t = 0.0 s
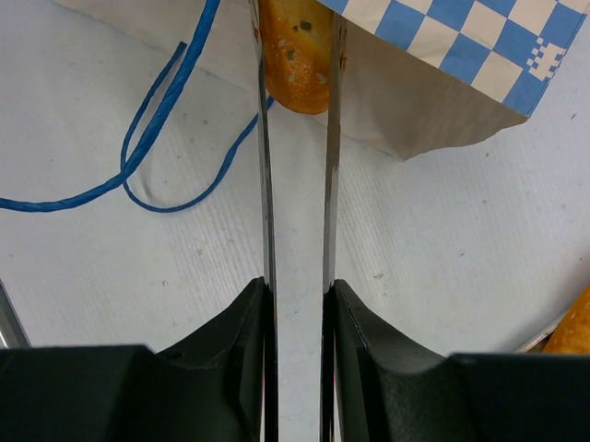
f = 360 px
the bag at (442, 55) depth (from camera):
11.3 cm.
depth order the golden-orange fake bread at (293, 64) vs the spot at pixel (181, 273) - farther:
The spot at pixel (181, 273).
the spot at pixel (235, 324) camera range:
9.7 cm.
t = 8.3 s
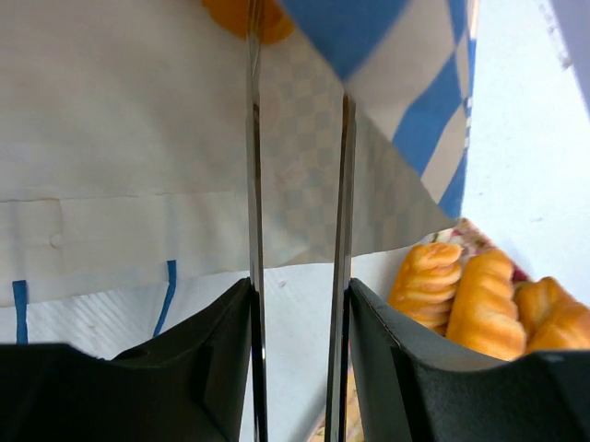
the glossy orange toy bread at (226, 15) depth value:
22.6 cm.
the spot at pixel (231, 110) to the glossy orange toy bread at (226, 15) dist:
5.8 cm.
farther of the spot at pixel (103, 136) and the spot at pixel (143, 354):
The spot at pixel (103, 136).
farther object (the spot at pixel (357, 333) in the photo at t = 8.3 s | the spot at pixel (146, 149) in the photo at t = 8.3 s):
The spot at pixel (146, 149) in the photo at t = 8.3 s.
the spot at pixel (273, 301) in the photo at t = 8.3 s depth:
26.8 cm.
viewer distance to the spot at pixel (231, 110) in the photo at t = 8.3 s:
24.5 cm.
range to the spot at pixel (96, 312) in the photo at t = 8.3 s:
22.6 cm.
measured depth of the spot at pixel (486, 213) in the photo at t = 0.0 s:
27.1 cm.
